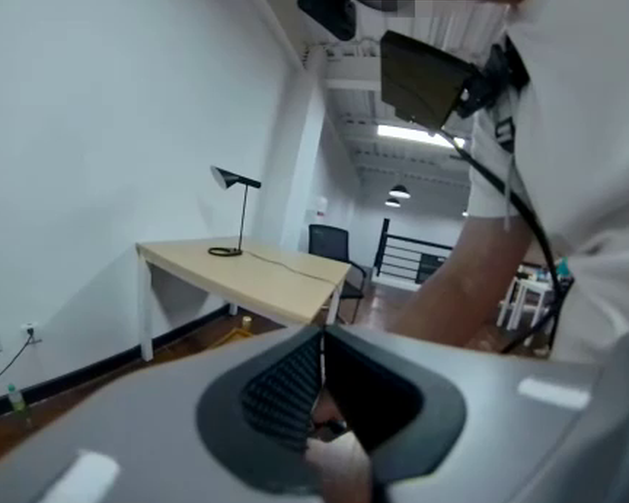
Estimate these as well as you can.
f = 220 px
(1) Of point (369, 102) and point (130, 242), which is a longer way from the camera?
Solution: point (369, 102)
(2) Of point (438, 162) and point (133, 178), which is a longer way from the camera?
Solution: point (438, 162)
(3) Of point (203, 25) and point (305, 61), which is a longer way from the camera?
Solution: point (305, 61)
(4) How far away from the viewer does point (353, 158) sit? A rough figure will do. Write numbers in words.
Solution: four hundred thirty-three centimetres
